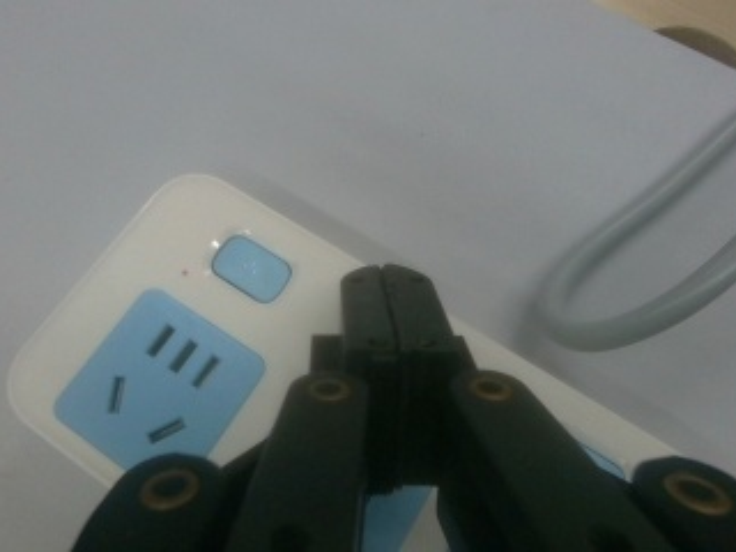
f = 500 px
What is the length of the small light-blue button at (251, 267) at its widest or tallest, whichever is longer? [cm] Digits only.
1.9

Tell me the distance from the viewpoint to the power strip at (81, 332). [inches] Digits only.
4.4

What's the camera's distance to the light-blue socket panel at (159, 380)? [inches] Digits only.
4.3

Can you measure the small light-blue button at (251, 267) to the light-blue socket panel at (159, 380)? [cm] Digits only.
3.2

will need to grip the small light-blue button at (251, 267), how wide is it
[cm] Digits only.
1.1

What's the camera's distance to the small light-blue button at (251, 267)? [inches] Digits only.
4.6

